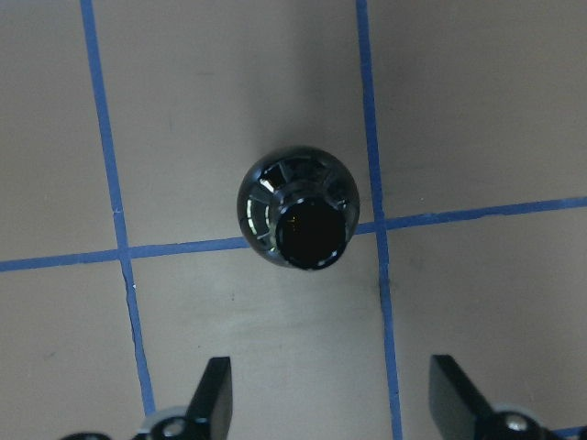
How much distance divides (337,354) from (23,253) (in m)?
0.311

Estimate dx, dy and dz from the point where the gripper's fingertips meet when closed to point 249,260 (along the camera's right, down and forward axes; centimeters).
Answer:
(-5.8, -1.9, 24.1)

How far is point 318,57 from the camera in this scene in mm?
380

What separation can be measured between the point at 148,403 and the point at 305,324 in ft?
0.569

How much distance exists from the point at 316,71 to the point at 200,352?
0.287 meters

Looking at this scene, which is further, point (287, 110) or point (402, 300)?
point (402, 300)

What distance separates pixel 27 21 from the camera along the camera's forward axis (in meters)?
0.367

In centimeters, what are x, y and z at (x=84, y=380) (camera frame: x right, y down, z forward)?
(-20.6, 15.7, 41.0)

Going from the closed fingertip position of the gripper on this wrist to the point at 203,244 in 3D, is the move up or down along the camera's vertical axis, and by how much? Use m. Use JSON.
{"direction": "up", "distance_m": 0.035}

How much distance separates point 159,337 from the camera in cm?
40.8

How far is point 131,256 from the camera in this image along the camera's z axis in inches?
15.61

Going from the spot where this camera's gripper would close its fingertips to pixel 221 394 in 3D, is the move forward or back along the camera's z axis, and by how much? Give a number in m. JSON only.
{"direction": "back", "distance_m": 0.031}

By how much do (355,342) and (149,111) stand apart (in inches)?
11.45

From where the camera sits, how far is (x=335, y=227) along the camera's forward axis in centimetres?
14.8

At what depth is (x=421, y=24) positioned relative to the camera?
14.93 inches

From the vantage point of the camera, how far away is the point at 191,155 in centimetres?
38.7

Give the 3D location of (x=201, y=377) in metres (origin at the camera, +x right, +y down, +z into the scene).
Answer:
(-0.094, 0.154, 0.414)

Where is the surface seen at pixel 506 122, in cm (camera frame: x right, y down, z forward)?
(19.4, -9.0, 39.3)

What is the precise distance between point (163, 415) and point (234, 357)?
0.093 meters

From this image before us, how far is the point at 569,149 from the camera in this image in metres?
0.399

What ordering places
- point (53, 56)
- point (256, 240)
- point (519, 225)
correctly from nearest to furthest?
1. point (256, 240)
2. point (53, 56)
3. point (519, 225)

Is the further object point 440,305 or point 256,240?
point 440,305

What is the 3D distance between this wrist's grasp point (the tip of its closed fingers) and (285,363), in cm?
26.9

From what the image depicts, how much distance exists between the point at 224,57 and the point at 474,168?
25.1 centimetres

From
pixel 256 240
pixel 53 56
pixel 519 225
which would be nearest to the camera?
pixel 256 240

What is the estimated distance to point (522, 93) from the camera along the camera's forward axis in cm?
39.1
